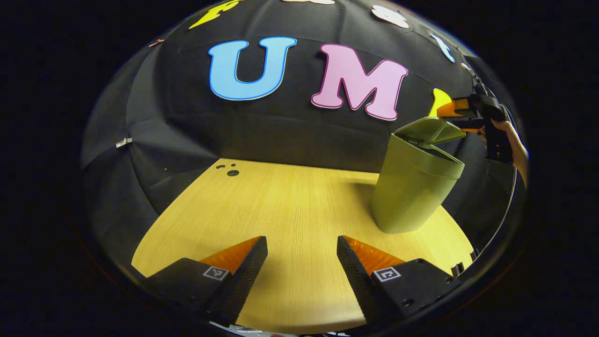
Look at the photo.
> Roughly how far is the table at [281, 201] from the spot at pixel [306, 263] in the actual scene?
~258 mm
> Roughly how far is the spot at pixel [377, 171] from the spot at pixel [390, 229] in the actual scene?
~384 mm
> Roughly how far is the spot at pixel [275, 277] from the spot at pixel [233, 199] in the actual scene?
~323 mm
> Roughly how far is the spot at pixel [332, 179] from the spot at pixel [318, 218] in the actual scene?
~275 mm
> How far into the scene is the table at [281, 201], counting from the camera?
~497 mm
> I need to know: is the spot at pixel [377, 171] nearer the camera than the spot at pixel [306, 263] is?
no
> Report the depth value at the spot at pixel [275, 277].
~242 mm
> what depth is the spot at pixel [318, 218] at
~437 mm
